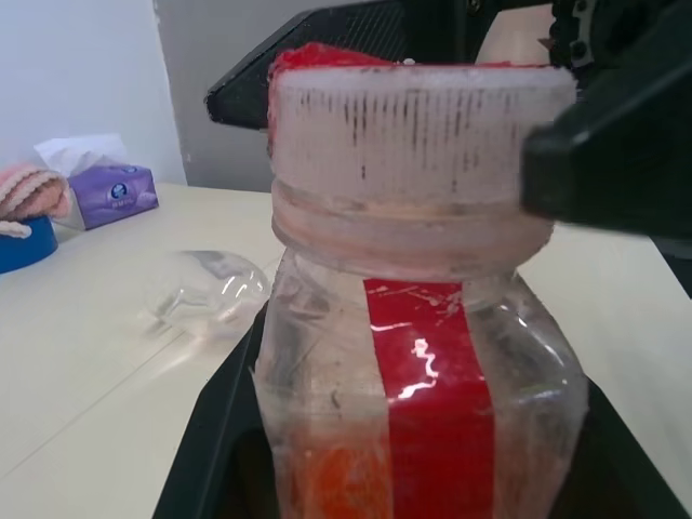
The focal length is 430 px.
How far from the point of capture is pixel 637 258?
42.5 cm

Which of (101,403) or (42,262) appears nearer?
(101,403)

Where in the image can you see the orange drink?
(334, 480)

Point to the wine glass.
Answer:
(210, 297)

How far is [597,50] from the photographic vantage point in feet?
0.320

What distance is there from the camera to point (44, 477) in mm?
232

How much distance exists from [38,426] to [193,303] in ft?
0.415

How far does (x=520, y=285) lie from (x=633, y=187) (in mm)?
22

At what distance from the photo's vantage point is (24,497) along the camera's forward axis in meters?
0.221

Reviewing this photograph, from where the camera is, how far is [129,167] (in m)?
0.658

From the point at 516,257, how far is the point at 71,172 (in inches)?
27.52

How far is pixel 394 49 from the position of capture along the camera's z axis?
3.96 inches

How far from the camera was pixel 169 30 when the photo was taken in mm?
771

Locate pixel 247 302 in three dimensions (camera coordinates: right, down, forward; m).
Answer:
(-0.077, 0.033, 0.330)

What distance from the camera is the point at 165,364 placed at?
315mm

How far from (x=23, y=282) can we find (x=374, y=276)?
1.735ft

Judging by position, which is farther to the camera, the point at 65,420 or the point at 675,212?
the point at 65,420

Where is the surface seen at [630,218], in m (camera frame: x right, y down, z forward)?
(0.034, -0.005, 0.051)

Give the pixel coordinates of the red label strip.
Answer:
(437, 377)

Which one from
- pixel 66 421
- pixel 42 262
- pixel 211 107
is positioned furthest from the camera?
pixel 42 262
